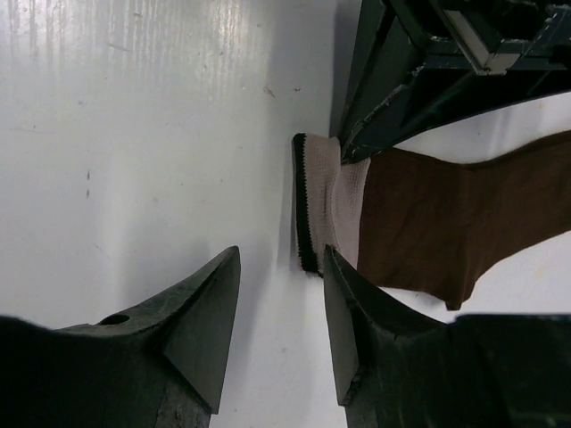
From where this photo was taken, how far away is pixel x=338, y=160?
Answer:
0.174 m
Straight-line distance, pixel x=144, y=146 to pixel x=283, y=115?
Answer:
0.066 m
Looking at this photo, would you say pixel x=106, y=174 is nearer to the camera than pixel x=219, y=320? (Y/N)
Answer:
N
Which is further off, pixel x=362, y=226 or pixel x=283, y=115?
Answer:
pixel x=362, y=226
